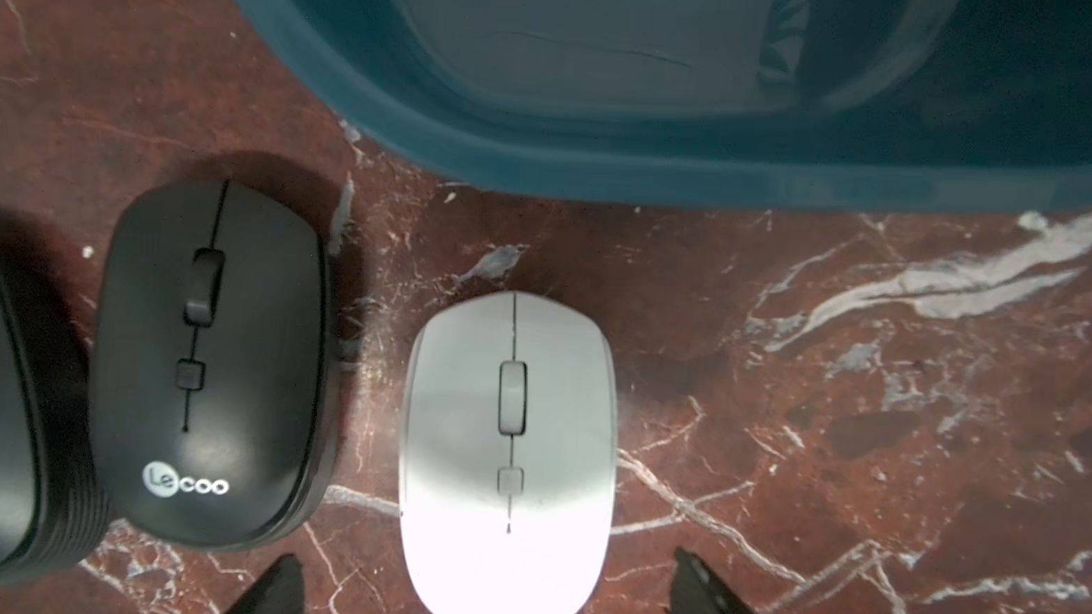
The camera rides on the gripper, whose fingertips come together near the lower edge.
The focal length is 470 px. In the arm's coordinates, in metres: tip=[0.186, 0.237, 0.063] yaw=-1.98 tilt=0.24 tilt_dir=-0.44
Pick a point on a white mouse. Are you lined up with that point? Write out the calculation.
White mouse: at (508, 463)
Where the gripper would land: (489, 502)
Error right in the picture ≈ 0.005 m
Error up in the picture ≈ 0.009 m
Picture right, in the arm's axes = (cos(yaw), sin(yaw)) = (cos(-1.98), sin(-1.98)) = (-0.398, -0.917)
Picture up, in the arm's axes = (-sin(yaw), cos(yaw)) = (0.917, -0.398)
Move = error right · picture right + error up · picture up = 0.005 · (-0.398, -0.917) + 0.009 · (0.917, -0.398) = (0.006, -0.008) m
Target = tip + move = (0.186, 0.237) + (0.006, -0.008) = (0.192, 0.229) m
Length of the move = √(0.006² + (-0.008)²) = 0.010 m
Lined up (within 0.02 m)? 0.010 < 0.02, so yes
